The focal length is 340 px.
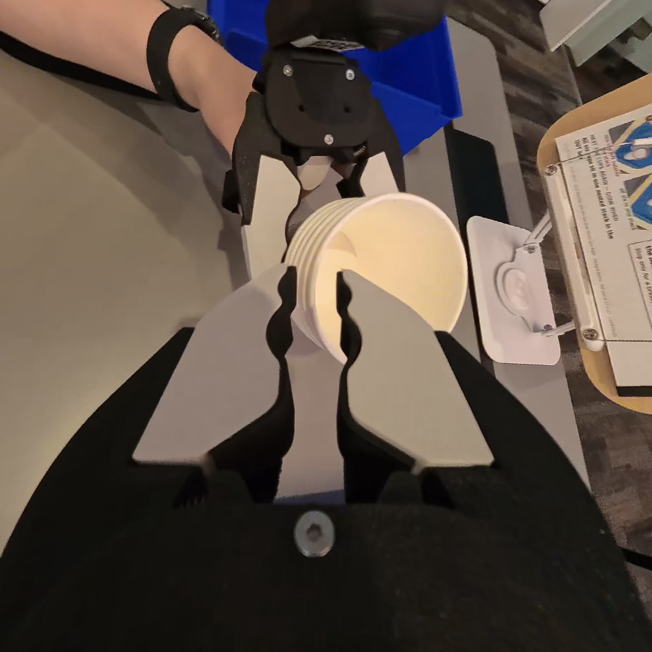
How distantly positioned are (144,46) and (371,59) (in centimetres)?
39.3

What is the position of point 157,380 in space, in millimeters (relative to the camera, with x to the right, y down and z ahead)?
(-38, 12, 77)

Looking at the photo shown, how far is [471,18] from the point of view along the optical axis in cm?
209.9

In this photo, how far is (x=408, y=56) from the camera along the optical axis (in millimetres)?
470

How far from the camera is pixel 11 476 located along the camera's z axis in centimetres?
24.7

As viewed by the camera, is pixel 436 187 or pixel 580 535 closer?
pixel 580 535

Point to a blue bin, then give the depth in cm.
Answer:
[415, 78], 45.7 cm

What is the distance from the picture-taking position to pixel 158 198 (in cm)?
32.3

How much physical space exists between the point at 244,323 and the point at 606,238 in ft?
1.370

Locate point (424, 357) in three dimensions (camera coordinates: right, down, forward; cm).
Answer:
(2.5, 0.7, 8.7)

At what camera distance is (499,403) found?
0.251 feet

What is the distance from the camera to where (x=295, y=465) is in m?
0.337

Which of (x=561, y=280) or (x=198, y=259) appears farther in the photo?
(x=561, y=280)

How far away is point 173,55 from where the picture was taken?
0.224 metres

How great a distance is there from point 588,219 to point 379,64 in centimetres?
38.4

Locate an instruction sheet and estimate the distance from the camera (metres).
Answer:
(633, 244), 0.340 metres

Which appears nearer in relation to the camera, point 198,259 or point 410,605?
point 410,605

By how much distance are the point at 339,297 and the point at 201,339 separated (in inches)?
1.96

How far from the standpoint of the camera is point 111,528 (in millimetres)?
54
